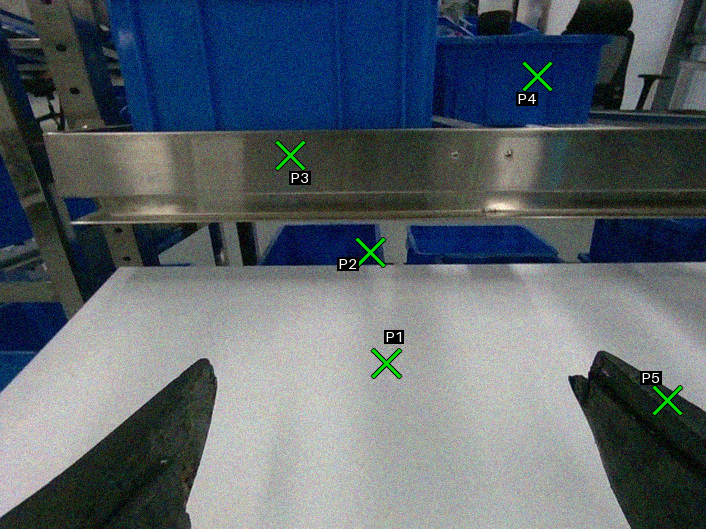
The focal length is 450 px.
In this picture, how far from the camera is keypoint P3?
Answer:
Keypoint P3 sits about 0.469 m away.
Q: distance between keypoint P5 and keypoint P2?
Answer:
approx 1.418 m
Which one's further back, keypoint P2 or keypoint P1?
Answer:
Probably keypoint P2.
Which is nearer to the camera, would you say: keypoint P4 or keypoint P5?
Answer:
Keypoint P5 is closest.
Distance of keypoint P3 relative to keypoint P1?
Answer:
About 0.235 m.
